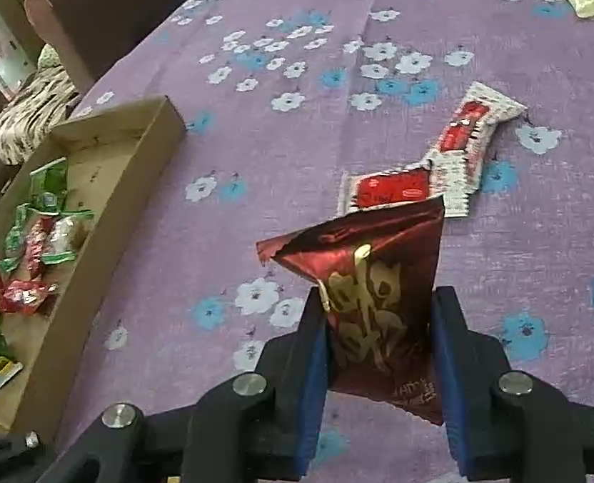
How much extra depth does the point at (310, 16) have over the point at (253, 213)? Tell me briefly.
The point at (310, 16) is farther from the camera than the point at (253, 213) by 13.6 cm.
How much extra depth does the point at (19, 143) have over the point at (118, 87)? Tell me briefly.
The point at (19, 143) is farther from the camera than the point at (118, 87) by 151.7 cm.
How much extra depth does the point at (106, 140) have over the point at (43, 226)? Tell me briefly.
The point at (106, 140) is farther from the camera than the point at (43, 226) by 6.5 cm.
how far away is the point at (494, 24) from the camera in this shot
Tell me briefly.
The point at (494, 24) lies at roughly 28.7 cm from the camera.
Please give distance of the point at (43, 226) from the point at (253, 213). Tell me briefly.
The point at (43, 226) and the point at (253, 213) sit about 21.8 cm from each other.
